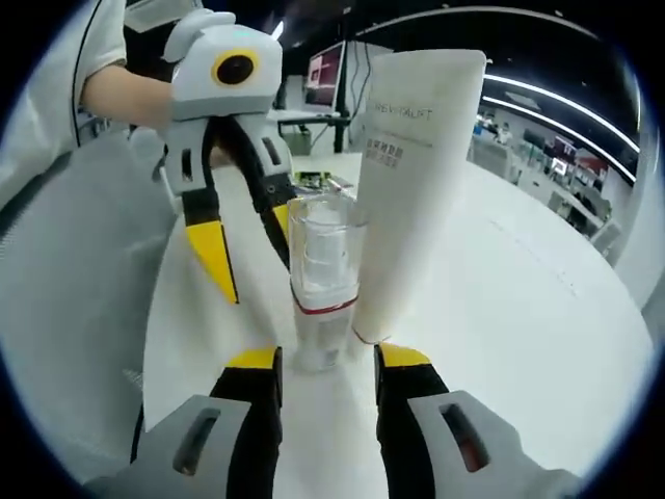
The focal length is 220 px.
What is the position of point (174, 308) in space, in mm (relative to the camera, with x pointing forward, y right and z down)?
(175, -155, 58)

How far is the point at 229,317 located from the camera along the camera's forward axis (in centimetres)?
17.7

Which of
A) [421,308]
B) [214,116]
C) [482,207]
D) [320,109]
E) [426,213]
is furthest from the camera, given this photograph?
[320,109]

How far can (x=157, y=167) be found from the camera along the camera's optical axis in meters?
0.444

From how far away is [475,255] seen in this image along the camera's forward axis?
268 millimetres

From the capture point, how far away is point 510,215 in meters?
0.404

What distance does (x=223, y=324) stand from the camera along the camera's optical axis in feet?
0.558

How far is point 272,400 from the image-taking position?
2.44 inches

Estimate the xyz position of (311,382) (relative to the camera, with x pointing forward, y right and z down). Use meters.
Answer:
(0.138, -0.013, 0.095)

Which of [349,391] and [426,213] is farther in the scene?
[349,391]

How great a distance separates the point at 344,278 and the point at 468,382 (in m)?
0.152

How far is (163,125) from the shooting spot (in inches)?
4.17

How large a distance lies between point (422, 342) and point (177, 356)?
0.210 metres

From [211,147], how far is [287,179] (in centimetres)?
6.5

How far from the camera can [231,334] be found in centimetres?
16.4

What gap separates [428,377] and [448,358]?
0.110 metres

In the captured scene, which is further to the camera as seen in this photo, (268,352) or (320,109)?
(320,109)

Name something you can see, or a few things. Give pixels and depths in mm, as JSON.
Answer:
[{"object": "tube", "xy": [410, 187], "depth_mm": 73}, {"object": "pump bottle", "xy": [325, 279], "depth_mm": 85}]
